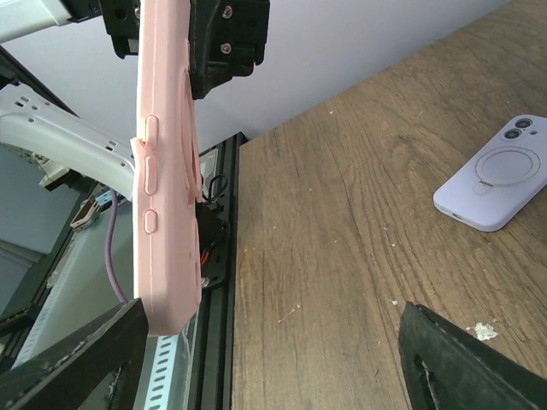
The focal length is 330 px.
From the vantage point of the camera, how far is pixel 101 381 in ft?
0.26

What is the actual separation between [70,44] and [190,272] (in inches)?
27.57

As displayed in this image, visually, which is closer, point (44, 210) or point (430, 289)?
point (430, 289)

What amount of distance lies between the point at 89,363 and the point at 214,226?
45.2 centimetres

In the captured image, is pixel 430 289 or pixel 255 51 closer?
pixel 255 51

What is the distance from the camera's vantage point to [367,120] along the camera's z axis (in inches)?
21.47

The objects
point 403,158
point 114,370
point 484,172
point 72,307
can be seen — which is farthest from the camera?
point 72,307

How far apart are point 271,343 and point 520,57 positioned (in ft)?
1.67

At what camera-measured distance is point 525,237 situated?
30.7 cm

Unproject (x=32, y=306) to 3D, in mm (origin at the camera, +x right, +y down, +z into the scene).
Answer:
(-515, 219, 712)

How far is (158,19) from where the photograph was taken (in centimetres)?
11.2

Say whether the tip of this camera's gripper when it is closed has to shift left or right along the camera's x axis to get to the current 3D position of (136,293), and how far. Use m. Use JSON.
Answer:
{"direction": "left", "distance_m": 0.042}

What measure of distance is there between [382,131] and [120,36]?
1.306ft

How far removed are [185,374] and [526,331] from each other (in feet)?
1.17

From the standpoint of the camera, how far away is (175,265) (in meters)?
0.10

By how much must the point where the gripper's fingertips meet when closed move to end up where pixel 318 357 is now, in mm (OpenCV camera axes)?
(46, 121, 242)

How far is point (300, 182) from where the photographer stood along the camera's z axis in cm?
53.4

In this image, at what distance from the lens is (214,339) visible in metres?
0.42

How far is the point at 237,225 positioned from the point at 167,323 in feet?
1.46

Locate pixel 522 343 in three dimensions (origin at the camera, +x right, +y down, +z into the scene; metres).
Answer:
(0.197, 0.109, 0.259)

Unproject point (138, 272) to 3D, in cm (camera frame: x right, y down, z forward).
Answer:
(-4.0, 2.0, 10.0)

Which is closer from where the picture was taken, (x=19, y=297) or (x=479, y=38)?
(x=479, y=38)

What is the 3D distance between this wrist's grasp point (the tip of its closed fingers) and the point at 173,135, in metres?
0.07

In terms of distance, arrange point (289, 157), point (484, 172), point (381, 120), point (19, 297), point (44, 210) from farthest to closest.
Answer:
point (44, 210)
point (19, 297)
point (289, 157)
point (381, 120)
point (484, 172)

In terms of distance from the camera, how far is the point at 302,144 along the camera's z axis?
1.970ft

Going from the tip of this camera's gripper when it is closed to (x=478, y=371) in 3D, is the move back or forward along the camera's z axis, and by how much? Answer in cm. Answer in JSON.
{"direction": "back", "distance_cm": 3.6}

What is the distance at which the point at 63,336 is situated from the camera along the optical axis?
0.60m
